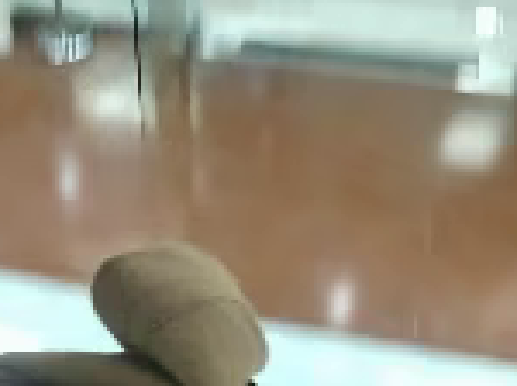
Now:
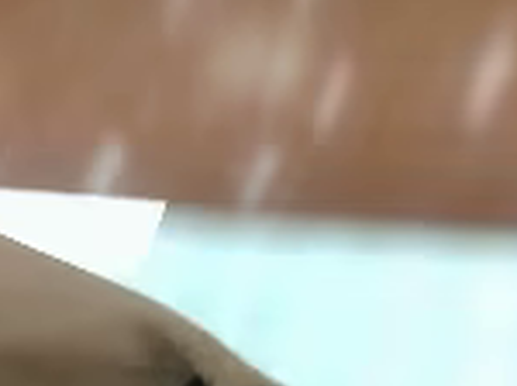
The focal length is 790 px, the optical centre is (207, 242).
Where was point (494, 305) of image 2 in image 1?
[403, 378]
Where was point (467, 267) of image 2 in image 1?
[383, 349]
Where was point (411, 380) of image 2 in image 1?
out of view
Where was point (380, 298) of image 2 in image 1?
[316, 364]
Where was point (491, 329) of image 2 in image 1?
out of view
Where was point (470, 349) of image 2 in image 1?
out of view
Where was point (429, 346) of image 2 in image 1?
out of view
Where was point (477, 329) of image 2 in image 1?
out of view
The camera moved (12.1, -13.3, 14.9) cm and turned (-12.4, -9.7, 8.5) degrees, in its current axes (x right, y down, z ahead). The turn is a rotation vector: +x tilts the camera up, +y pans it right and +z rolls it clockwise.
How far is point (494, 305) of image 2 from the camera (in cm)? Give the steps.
Match in image 1: (403, 378)
Lens distortion: small
Corrected for the turn = (403, 378) rotated by (12.4, 9.7, -8.5) degrees = (556, 167)
Shift in y = 167 - 305 = -138 px
Pixels from centre = 167 - 242 = -75 px
Depth = (focal length * move down - pixels from centre * move ahead) / shift = (790 * (-13.3) - (-75) * 14.9) / (-138) = (-10507 - (-1117.5)) / (-138) = -9389.5 / (-138) = 68.0 cm
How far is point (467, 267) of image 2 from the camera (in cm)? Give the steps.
Match in image 1: (383, 349)
Lens distortion: small
Corrected for the turn = (383, 349) rotated by (12.4, 9.7, -8.5) degrees = (532, 140)
Shift in y = 140 - 267 = -127 px
Pixels from centre = 140 - 242 = -102 px
Depth = (focal length * move down - pixels from centre * move ahead) / shift = (790 * (-13.3) - (-102) * 14.9) / (-127) = (-10507 - (-1519.8)) / (-127) = -8987.2 / (-127) = 70.8 cm
